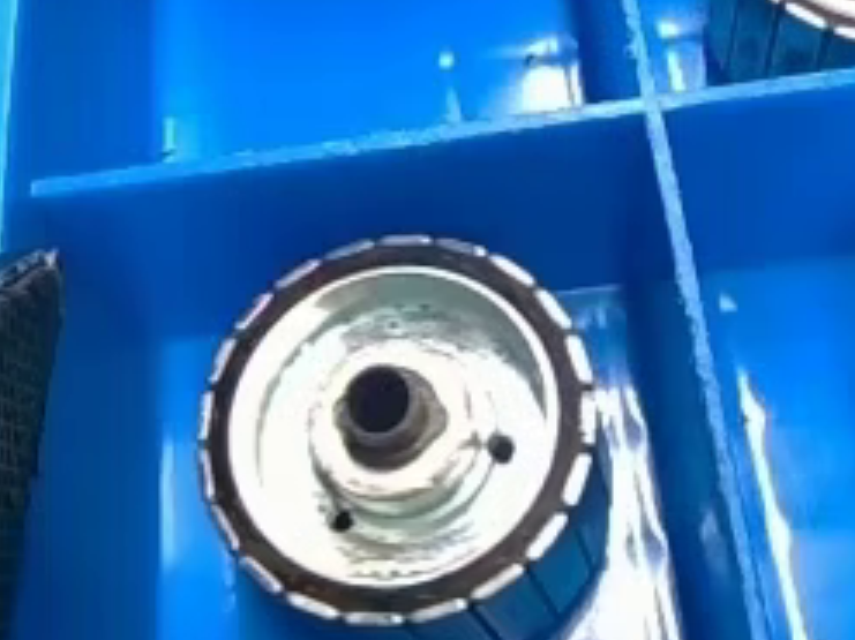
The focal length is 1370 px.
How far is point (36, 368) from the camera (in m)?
0.097
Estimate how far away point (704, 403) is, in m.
0.107
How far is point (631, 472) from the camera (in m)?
0.134
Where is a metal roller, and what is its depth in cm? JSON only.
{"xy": [403, 479], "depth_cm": 11.5}
